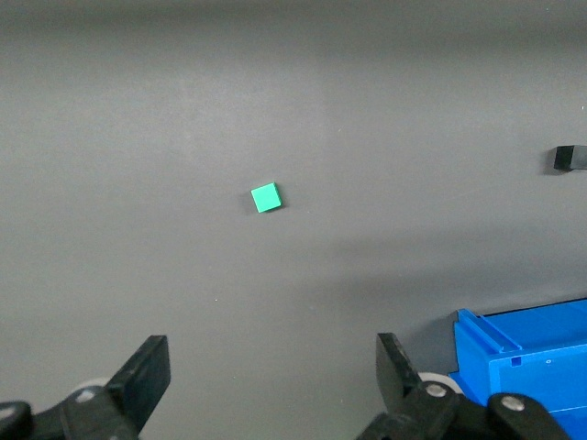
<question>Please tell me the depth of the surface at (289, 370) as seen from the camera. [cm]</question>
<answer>61.8</answer>
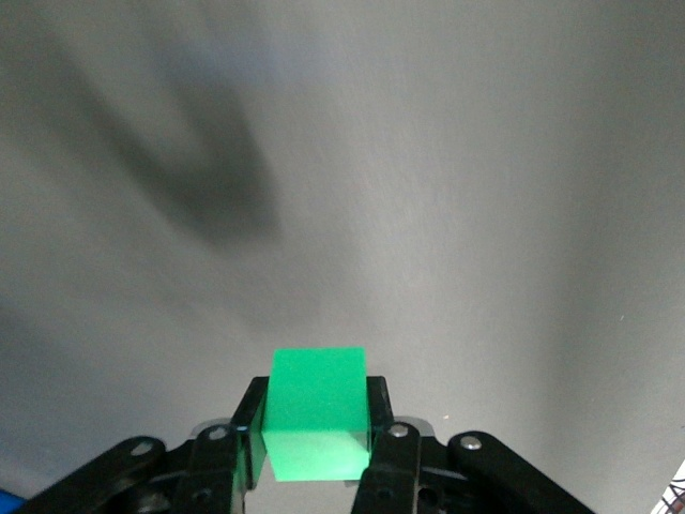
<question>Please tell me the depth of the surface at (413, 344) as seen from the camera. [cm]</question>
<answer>27.9</answer>
